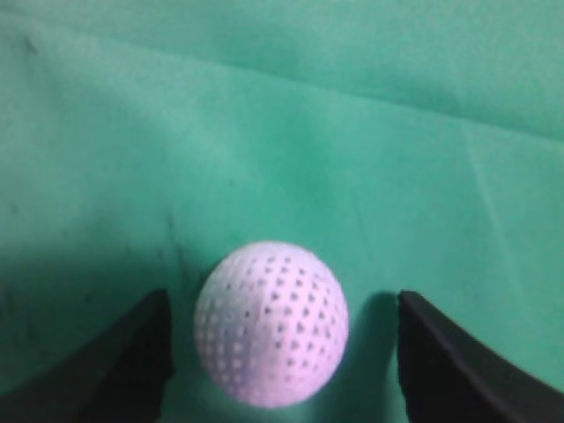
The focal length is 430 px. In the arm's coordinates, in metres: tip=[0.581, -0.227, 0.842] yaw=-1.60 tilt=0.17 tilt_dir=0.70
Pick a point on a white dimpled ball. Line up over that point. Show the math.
White dimpled ball: pixel (273, 310)
Spot straight below the gripper: (279, 286)
Offset right in the picture ≈ 0.000 m
Offset up in the picture ≈ 0.004 m
Picture right, in the arm's axes = (cos(yaw), sin(yaw)) = (cos(-1.60), sin(-1.60)) = (-0.029, -1.000)
Picture up, in the arm's axes = (-sin(yaw), cos(yaw)) = (1.000, -0.029)
Move = offset right × picture right + offset up × picture up = 0.000 × (-0.029, -1.000) + 0.004 × (1.000, -0.029) = (0.004, 0.000) m
Goal = tip + move = (0.581, -0.227) + (0.004, 0.000) = (0.585, -0.227) m
Distance to move = √(0.004² + 0.000²) = 0.004 m
Lined up to begin with (within 0.02 m)? 0.004 < 0.02, so yes
